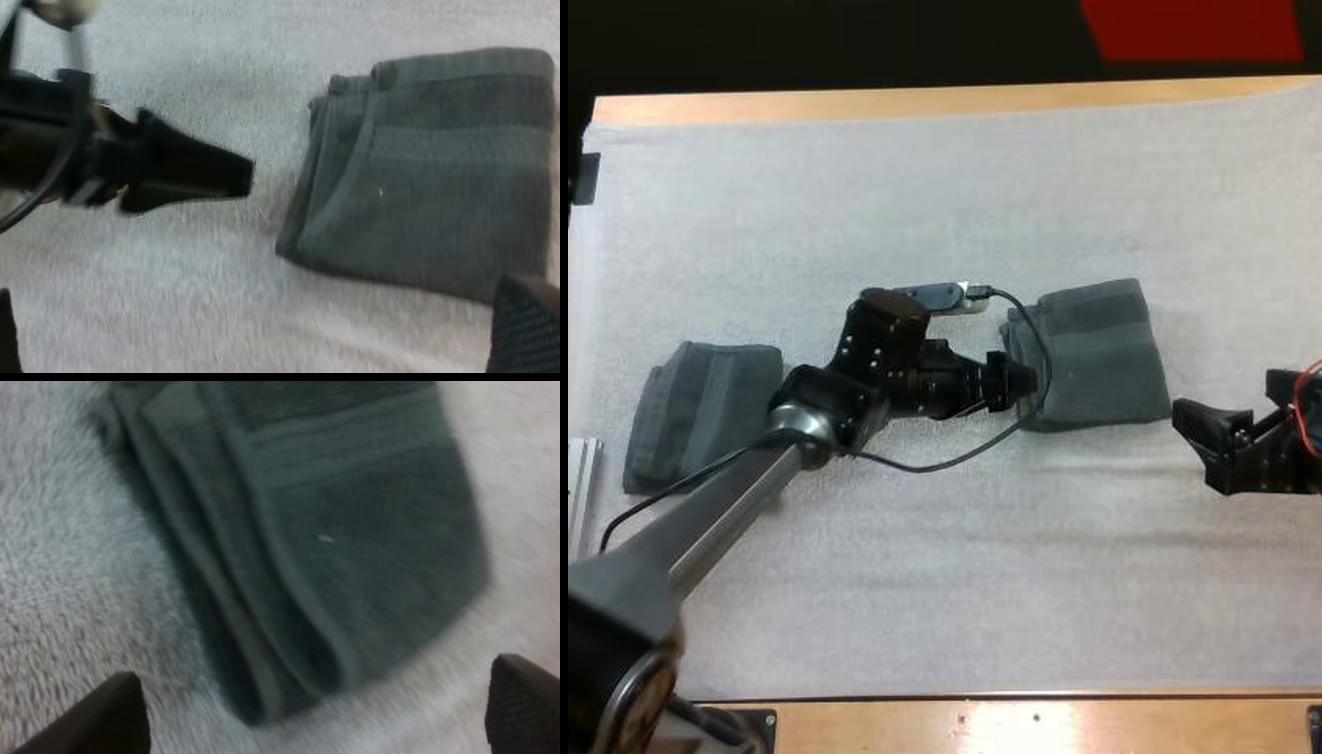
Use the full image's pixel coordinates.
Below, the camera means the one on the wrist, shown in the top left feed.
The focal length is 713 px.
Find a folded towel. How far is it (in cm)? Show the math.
Pixel: (437, 180)
Edges: (303, 161), (551, 179)
Size in the image = sqrt((551 - 303)^2 + (179 - 161)^2) = 249 px
Real size: about 15.9 cm
Depth = focal length * real size / size in the image = 713 * 15.9 / 249 = 45.5 cm
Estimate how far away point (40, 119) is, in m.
0.333
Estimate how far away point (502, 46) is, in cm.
49.3
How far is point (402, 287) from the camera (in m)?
0.447
